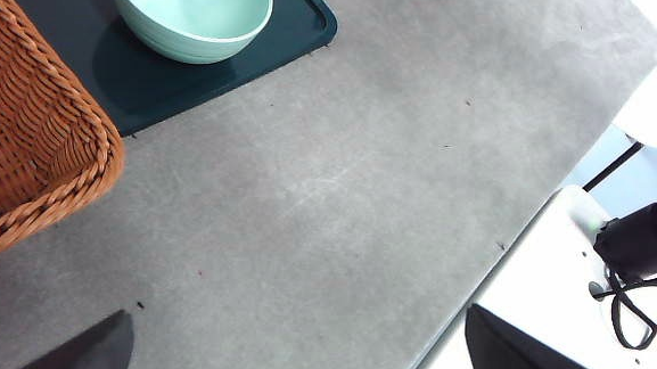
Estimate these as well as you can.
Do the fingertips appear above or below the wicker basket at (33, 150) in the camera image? below
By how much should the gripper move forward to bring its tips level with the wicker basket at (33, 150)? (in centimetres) 20.5cm
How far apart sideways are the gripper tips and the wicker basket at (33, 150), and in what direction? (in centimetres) 16.6cm to the left
